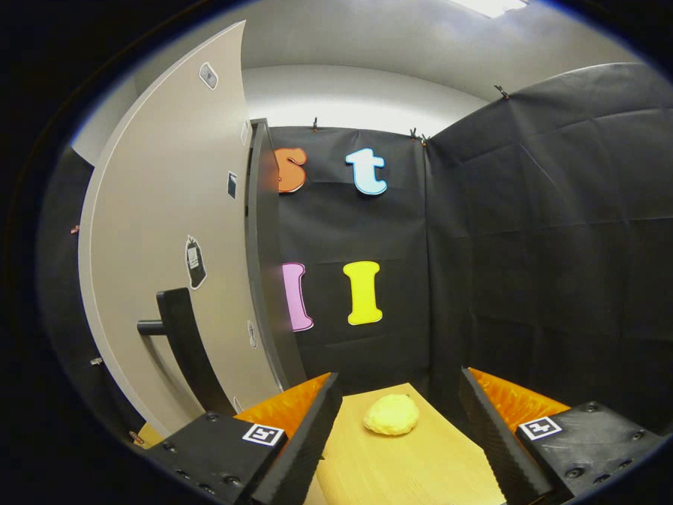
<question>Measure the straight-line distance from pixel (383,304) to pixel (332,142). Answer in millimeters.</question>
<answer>981 millimeters</answer>
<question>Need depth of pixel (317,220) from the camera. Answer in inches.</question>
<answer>42.7 inches</answer>
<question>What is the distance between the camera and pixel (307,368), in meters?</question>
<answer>0.982 meters</answer>
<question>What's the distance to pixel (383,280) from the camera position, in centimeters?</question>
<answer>113.6 centimeters</answer>
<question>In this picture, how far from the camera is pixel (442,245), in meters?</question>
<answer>1.078 meters</answer>
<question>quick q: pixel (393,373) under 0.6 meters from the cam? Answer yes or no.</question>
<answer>No</answer>
